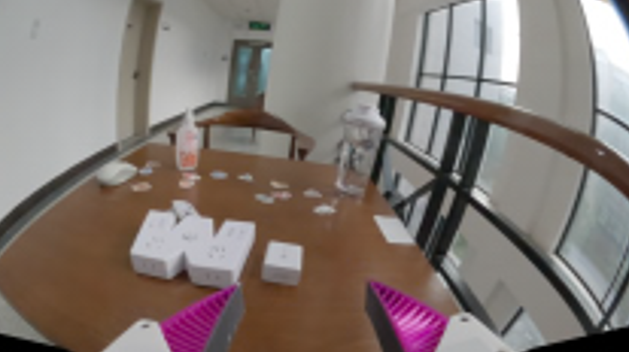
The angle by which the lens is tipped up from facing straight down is 71°.
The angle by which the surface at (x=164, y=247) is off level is 1°.
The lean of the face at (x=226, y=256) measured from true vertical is 89°.
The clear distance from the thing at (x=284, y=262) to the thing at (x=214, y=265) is 0.019 m.
